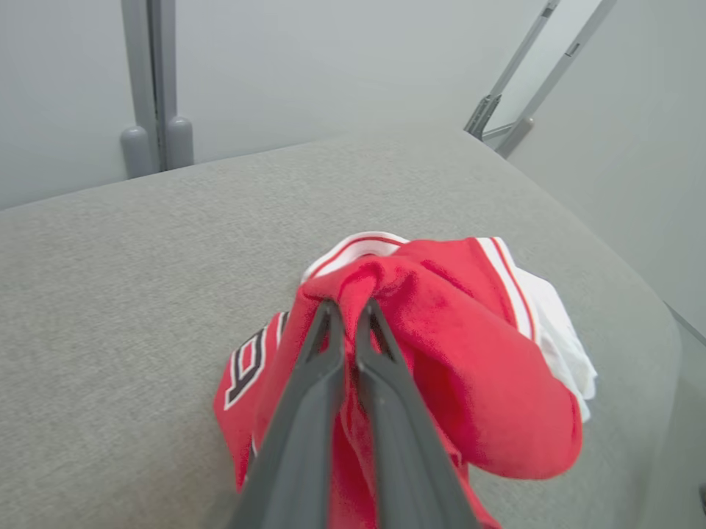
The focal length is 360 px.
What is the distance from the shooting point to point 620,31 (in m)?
0.86

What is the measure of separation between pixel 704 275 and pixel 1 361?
4.344ft

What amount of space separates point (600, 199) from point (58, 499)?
1255 mm

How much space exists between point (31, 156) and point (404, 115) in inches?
30.71

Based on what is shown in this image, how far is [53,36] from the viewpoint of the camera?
0.40 metres

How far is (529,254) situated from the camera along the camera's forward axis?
1.378ft

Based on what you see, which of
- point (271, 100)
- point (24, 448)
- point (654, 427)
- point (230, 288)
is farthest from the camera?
point (271, 100)

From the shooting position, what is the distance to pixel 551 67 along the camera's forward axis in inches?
41.39

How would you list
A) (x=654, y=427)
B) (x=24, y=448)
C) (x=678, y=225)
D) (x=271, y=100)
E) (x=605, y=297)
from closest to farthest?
(x=24, y=448) < (x=654, y=427) < (x=605, y=297) < (x=271, y=100) < (x=678, y=225)

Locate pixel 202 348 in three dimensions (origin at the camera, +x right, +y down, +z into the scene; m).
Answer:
(-0.096, 0.054, 0.227)

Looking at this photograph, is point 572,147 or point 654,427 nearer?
point 654,427

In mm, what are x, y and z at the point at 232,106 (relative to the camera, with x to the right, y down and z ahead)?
(-208, -275, 631)

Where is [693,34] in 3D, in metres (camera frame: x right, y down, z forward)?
(0.759, -0.518, 0.759)

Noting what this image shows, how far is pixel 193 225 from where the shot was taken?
0.973 feet

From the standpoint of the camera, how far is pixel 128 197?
0.996 ft

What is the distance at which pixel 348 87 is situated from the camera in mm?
760

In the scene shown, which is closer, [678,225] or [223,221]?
[223,221]

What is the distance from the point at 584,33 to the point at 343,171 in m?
0.95

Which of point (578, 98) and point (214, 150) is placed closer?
point (214, 150)

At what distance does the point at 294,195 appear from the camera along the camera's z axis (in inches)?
14.18

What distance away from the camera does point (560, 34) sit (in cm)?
100.7

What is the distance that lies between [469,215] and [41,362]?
1.339 feet

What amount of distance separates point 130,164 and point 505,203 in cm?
56.6
